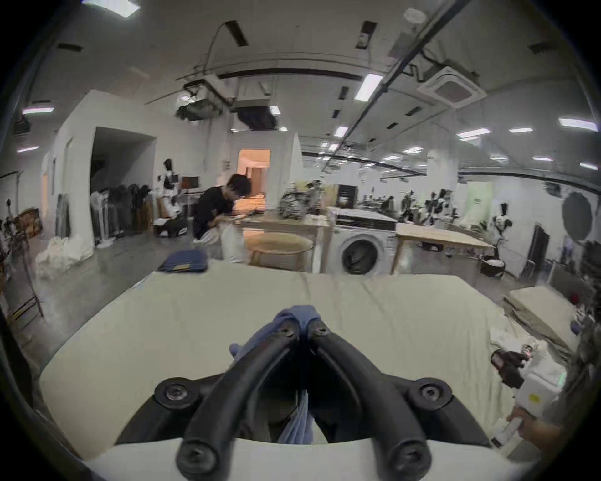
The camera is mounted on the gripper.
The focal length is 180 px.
Along the camera's viewing axis, the spot at column 276, row 281 is 0.9 meters out.
Along the camera's viewing axis, the spot at column 218, row 96 is 3.6 meters out.
Along the camera's viewing axis, the spot at column 205, row 184 is 5.4 meters out.
Along the camera's viewing axis, the spot at column 263, row 126 is 5.4 meters out.
